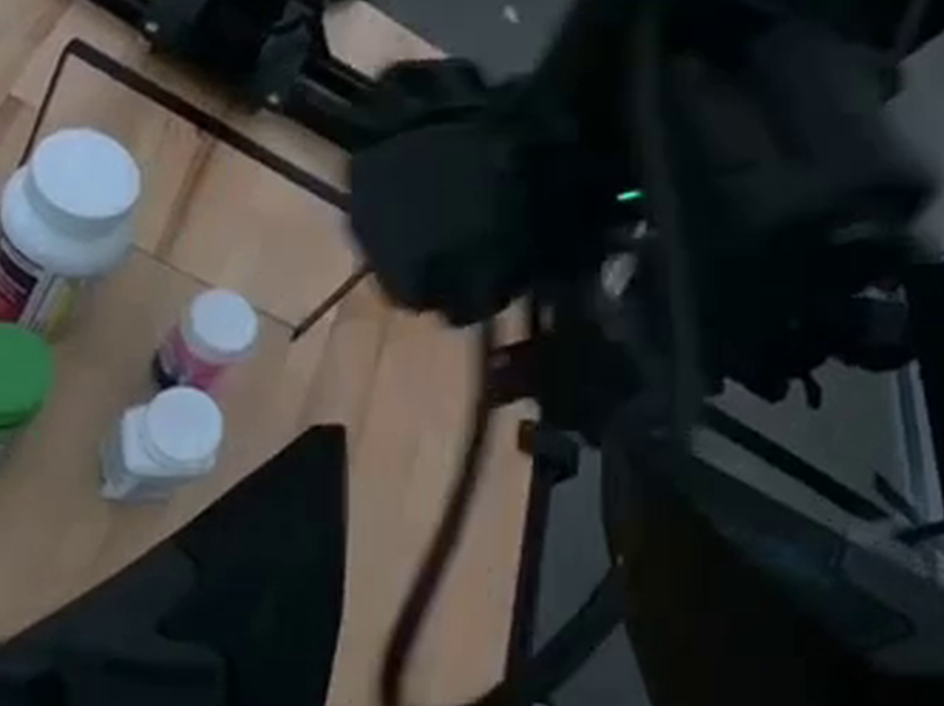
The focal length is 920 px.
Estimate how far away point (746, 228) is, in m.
0.222
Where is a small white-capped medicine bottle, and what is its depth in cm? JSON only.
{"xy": [160, 449], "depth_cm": 45.3}
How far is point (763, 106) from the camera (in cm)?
23.4
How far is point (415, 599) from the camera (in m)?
0.637
